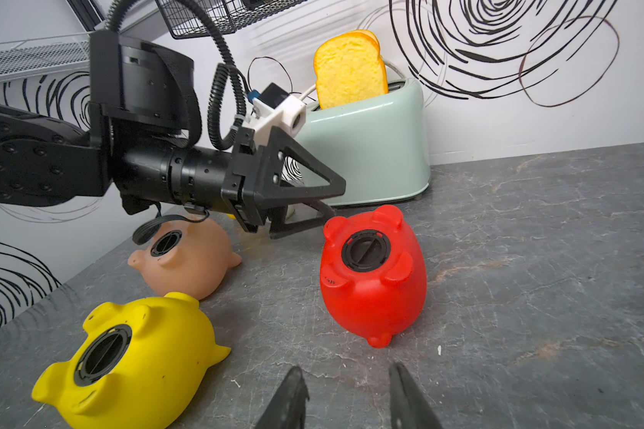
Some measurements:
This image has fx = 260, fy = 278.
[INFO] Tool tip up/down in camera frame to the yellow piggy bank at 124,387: Down.
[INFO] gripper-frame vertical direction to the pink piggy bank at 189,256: Down.
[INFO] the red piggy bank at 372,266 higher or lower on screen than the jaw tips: Higher.
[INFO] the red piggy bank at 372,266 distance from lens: 21 centimeters.
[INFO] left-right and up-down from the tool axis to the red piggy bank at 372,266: Right by 2 centimeters, down by 3 centimeters.
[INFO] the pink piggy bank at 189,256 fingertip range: 31 centimeters.
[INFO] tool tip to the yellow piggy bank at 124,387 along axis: 6 centimeters.
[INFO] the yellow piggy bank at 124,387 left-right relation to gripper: Left.
